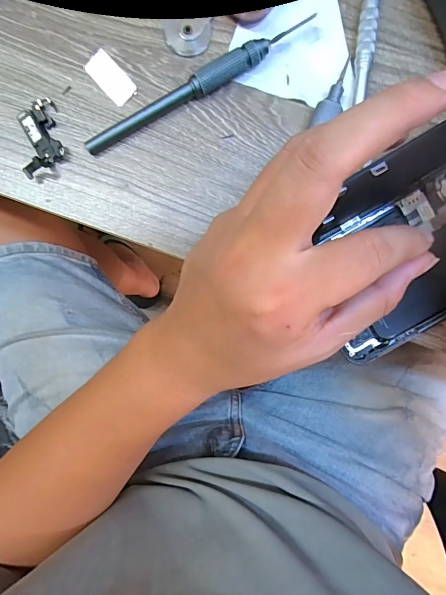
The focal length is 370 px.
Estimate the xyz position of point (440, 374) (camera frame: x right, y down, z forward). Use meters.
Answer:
(0.237, 0.085, 0.408)

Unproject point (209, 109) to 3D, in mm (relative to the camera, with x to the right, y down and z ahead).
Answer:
(-8, -113, 224)

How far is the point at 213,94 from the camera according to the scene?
224 millimetres

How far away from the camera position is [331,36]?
22.2cm

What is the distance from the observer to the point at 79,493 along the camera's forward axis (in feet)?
0.81

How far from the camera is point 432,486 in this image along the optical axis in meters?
0.41

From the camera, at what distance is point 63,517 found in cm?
24.9

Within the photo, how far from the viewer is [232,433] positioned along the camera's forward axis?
385mm

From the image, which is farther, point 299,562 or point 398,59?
point 299,562

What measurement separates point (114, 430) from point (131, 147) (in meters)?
0.17

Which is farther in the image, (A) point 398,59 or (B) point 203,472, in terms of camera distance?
(B) point 203,472

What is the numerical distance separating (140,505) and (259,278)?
23.9cm

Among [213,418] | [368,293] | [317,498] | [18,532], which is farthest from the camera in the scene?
[213,418]

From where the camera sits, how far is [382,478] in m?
0.38

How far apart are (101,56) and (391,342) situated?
0.798 feet

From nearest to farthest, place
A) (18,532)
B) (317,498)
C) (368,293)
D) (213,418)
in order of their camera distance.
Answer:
(368,293) < (18,532) < (317,498) < (213,418)

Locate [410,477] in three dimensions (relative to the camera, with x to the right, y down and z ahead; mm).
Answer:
(195, 187, 387)

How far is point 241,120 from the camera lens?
0.23 metres

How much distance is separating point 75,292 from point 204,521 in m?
0.28

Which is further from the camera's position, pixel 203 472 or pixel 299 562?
pixel 203 472

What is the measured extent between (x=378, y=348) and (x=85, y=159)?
0.698 feet

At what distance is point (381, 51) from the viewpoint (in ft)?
0.73

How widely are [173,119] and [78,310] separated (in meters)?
0.27
